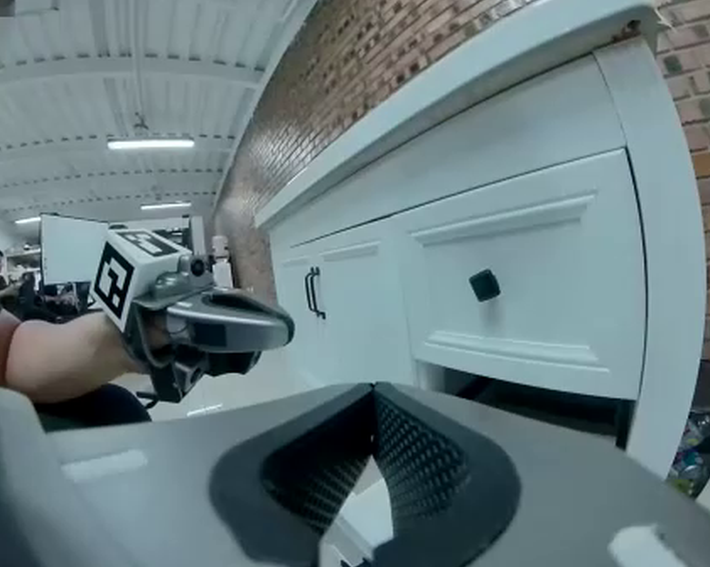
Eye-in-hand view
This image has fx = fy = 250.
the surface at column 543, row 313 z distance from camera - 21.4 cm
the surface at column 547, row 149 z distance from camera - 17.8 cm
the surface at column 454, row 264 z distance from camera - 29.3 cm
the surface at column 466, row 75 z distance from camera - 18.8 cm
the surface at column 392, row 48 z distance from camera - 81.3 cm
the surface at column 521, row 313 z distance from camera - 23.4 cm
